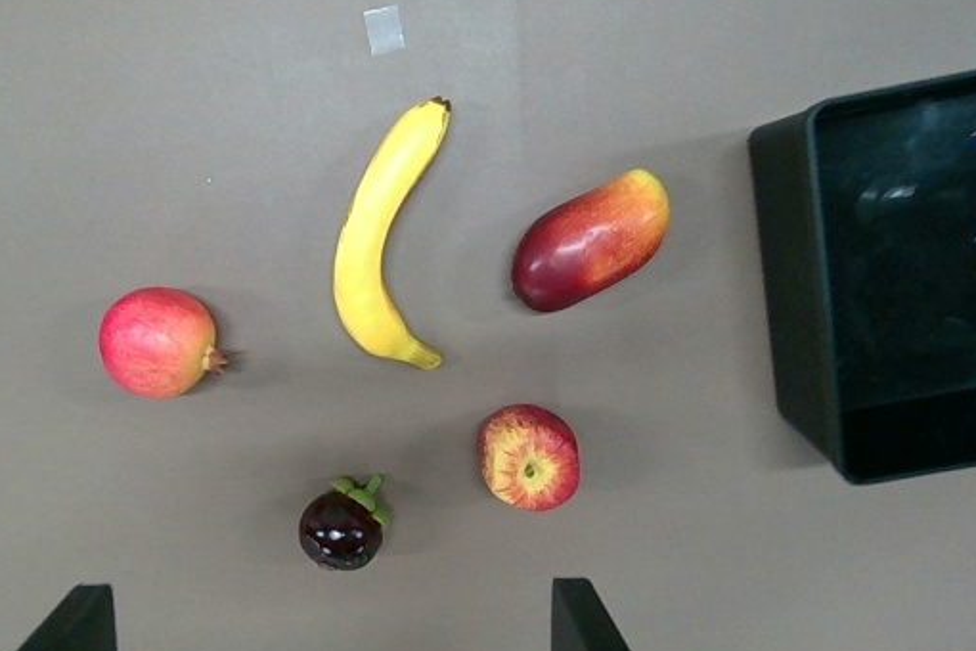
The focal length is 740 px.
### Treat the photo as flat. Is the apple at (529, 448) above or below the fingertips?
In the photo, the apple at (529, 448) is above the fingertips.

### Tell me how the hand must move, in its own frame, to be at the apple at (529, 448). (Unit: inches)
It's 4 inches to the right, 2 inches down and 13 inches forward.

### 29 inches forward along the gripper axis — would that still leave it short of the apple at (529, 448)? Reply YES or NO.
NO.

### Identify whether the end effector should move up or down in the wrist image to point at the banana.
Should be up.

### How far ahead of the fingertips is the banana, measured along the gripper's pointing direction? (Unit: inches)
I'd say 14 inches.

